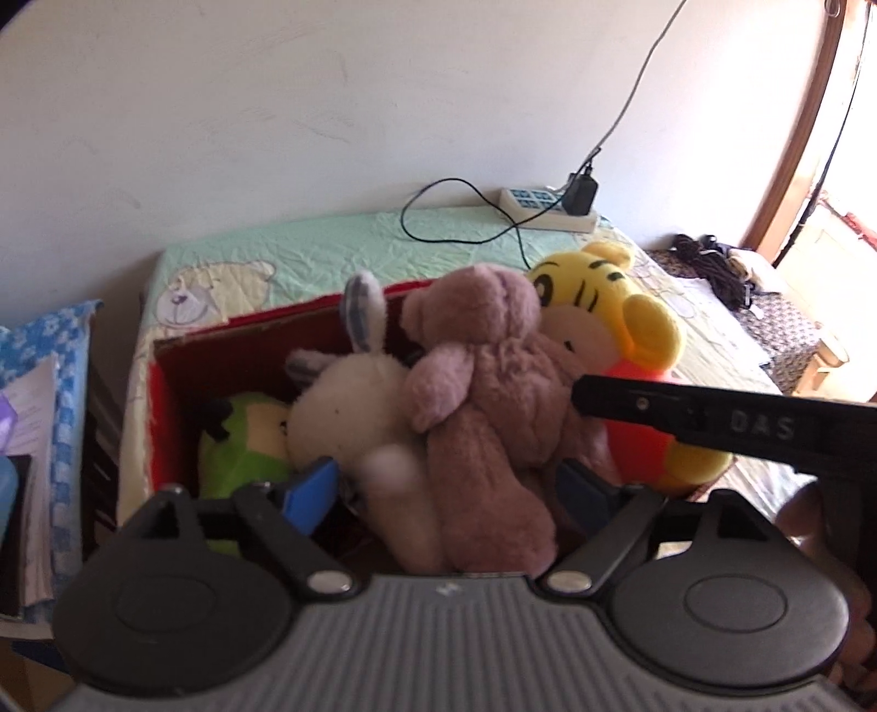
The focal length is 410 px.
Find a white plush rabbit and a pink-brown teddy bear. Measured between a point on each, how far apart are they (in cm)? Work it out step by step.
White plush rabbit: at (351, 419), depth ≈ 17.6 cm
Pink-brown teddy bear: at (488, 389), depth ≈ 17.1 cm
Offset across the image ≈ 6.1 cm
Depth offset = 17.6 - 17.1 = 0.5 cm
Distance = sqrt(offset across the image^2 + depth offset^2) = sqrt(6.1^2 + 0.5^2) = 6.1 cm
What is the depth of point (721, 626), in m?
0.04
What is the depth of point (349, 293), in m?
0.22
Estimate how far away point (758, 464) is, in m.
0.36
